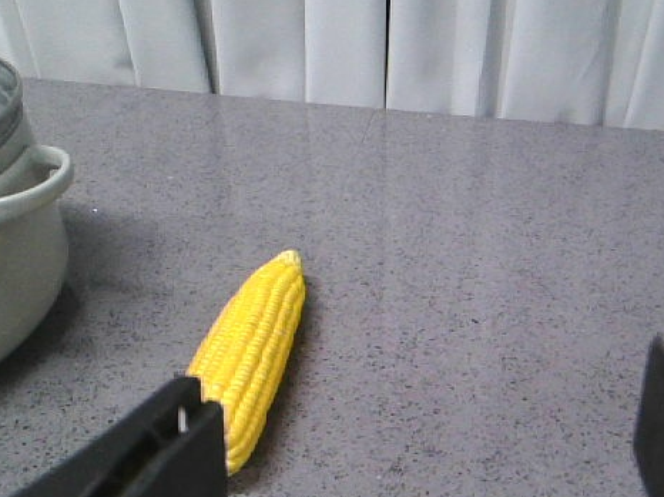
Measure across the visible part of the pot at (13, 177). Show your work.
Actual size ≈ 16.3 cm
Edge pixels: (17, 71), (17, 345)
Size in the image = 345 - 71 = 274 px
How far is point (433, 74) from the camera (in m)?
0.772
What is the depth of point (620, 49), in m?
0.735
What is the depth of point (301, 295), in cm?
45.3
